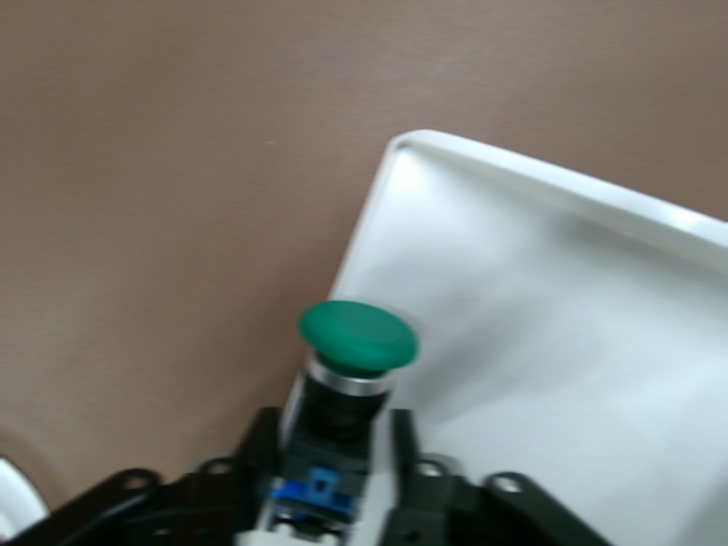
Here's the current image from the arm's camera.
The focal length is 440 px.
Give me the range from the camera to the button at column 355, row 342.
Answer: 13.8 cm
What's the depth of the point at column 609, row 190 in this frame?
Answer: 13.5 cm
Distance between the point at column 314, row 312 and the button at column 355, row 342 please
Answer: 1.9 cm
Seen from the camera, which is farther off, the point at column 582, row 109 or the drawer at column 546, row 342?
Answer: the point at column 582, row 109
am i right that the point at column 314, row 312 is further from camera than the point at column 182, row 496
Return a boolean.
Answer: true
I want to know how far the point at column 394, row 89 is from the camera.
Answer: 22.0 cm
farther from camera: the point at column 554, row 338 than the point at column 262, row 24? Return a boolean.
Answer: false
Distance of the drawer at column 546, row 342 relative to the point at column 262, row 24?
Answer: 20.2 cm
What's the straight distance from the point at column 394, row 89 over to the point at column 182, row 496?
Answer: 19.5 cm
